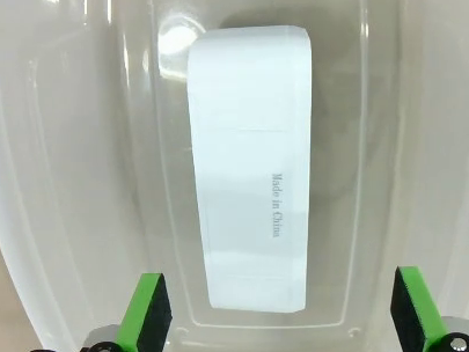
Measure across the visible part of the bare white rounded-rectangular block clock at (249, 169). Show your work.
Real size ≈ 4.6 cm
Endpoints: (193, 169), (309, 169)
Apparent size = 309 - 193 = 116 px
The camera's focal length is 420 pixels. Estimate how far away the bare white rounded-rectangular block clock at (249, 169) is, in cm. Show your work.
Distance from the camera = focal length × real size / apparent size = 420 × 4.6 / 116 = 16.7 cm
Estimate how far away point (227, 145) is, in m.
0.162
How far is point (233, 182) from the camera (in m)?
0.168
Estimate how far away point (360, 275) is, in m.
0.278
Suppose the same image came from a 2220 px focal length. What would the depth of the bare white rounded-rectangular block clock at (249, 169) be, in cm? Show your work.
Distance from the camera = focal length × real size / apparent size = 2220 × 4.6 / 116 = 88.0 cm
